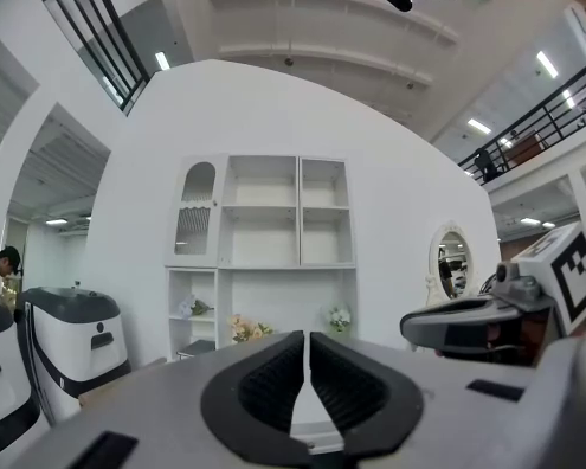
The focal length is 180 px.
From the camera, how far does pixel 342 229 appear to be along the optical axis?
1043mm

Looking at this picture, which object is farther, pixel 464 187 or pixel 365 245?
pixel 464 187

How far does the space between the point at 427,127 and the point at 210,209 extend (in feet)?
17.956

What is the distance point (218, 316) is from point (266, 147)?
1179 millimetres

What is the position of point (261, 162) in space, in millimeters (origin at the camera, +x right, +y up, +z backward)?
(-199, 442, -1065)

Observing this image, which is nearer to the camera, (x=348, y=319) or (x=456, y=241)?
(x=348, y=319)

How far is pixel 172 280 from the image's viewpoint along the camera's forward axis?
833 mm

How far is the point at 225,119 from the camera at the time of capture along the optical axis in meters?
1.345

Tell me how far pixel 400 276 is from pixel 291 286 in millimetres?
773

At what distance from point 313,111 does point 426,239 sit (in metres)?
1.448

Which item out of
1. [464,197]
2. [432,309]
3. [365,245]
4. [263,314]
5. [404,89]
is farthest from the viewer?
[404,89]

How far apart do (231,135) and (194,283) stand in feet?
3.704

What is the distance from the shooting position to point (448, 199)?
1311mm

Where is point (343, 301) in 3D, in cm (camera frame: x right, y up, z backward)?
(30.1, -40.0, -99.6)

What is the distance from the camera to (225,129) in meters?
1.316

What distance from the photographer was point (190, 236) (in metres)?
0.860

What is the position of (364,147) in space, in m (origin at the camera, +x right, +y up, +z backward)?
(0.584, 0.738, -1.358)

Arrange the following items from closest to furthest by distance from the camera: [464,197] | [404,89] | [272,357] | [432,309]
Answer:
1. [272,357]
2. [432,309]
3. [464,197]
4. [404,89]

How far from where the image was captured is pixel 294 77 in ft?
5.089

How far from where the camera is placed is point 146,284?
1.015 metres

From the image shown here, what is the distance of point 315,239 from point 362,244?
33.1 centimetres

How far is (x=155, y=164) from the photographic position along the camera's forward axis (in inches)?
48.22

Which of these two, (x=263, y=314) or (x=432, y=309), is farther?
(x=263, y=314)
